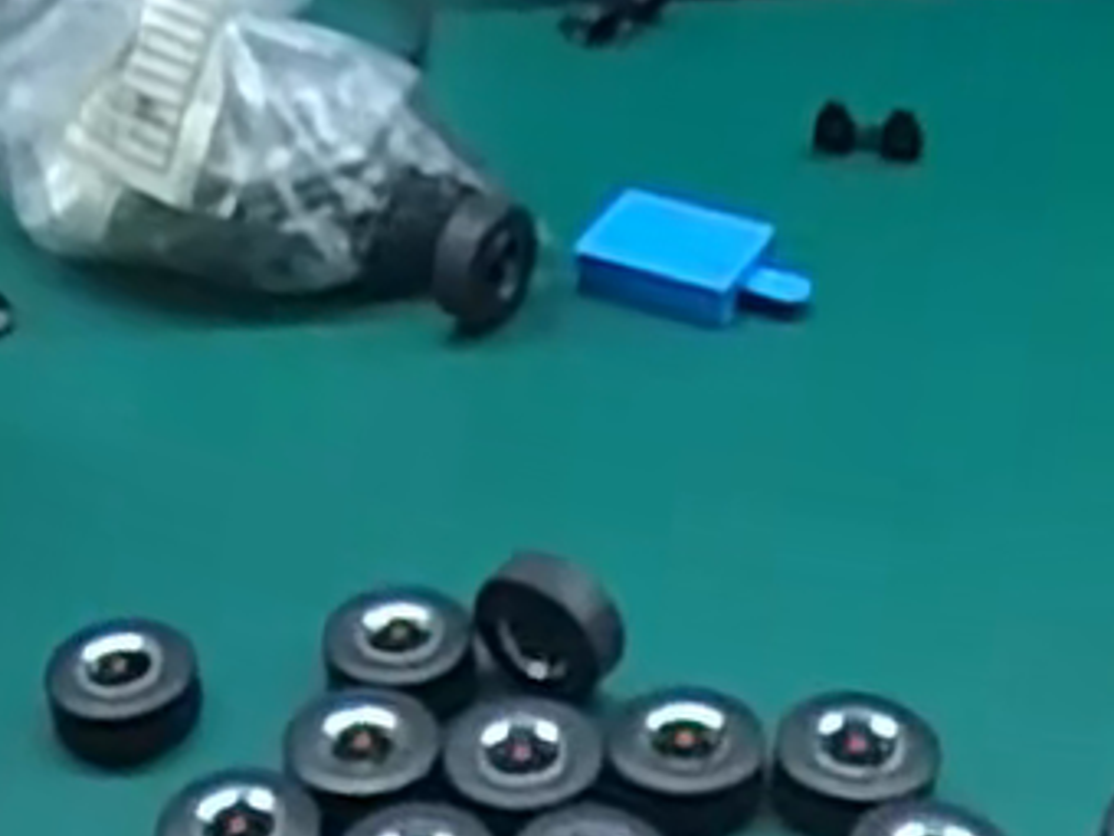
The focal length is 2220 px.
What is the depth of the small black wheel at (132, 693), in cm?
56.7
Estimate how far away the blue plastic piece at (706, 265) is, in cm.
69.0
